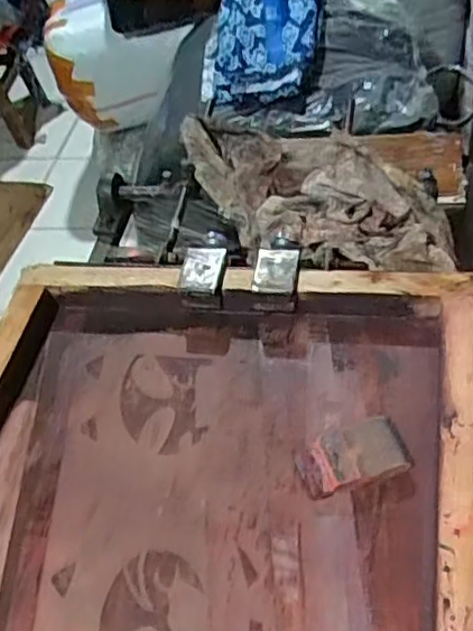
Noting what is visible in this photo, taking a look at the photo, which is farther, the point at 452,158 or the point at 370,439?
the point at 452,158

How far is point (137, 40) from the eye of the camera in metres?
2.08

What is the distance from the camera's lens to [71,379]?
2.696 feet

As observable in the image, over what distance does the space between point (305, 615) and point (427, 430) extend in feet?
0.78

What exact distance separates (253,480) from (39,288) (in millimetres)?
393

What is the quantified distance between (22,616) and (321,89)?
1264 mm

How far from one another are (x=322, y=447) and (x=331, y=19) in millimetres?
1296

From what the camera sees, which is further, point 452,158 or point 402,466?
point 452,158

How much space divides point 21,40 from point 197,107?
1.24 m

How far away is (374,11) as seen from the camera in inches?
70.21

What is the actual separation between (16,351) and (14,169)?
2017 millimetres

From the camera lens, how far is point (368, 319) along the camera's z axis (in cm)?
80.8

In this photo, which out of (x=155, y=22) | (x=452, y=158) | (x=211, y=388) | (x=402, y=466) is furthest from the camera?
(x=155, y=22)

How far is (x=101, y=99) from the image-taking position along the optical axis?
86.41 inches

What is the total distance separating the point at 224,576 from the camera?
0.61 metres

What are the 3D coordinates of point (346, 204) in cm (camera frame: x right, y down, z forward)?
(14.4, -13.8, 88.3)

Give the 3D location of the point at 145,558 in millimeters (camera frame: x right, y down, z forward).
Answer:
(-92, 244, 640)

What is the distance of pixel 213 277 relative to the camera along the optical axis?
2.752 ft

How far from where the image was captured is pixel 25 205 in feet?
8.10

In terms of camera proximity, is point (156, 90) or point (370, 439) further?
point (156, 90)

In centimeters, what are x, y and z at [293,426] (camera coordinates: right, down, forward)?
(6.3, 12.5, 72.3)

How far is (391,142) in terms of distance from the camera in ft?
4.53

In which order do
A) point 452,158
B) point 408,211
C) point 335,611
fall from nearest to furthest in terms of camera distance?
point 335,611 → point 408,211 → point 452,158
